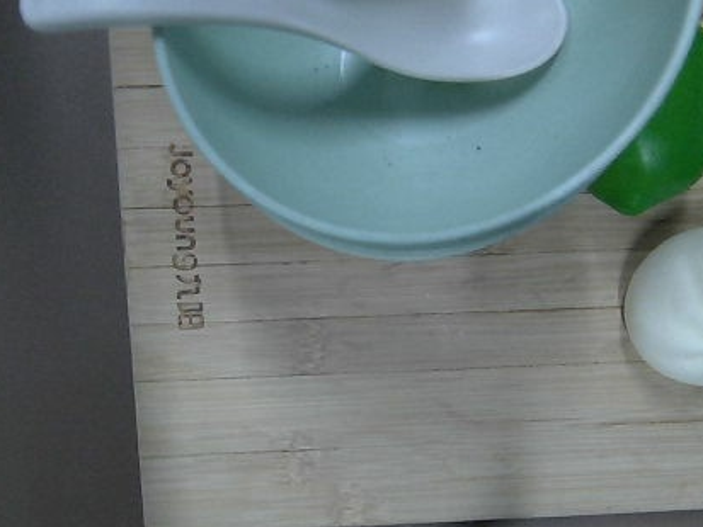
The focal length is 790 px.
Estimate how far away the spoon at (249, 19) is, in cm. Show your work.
True size ≈ 15.0 cm
Opposite edges: (24, 17), (565, 22)
Size in pixels = √((565 - 24)² + (22 - 17)²) = 541 px
Depth = focal length · true size / size in pixels = 790 · 15.0 / 541 = 21.9 cm
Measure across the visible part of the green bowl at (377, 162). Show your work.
True size ≈ 11.9 cm
Opposite edges: (171, 96), (664, 96)
Size in pixels = 664 - 171 = 493 px
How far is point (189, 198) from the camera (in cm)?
30.0
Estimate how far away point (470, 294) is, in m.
0.309
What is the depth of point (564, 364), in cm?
31.4
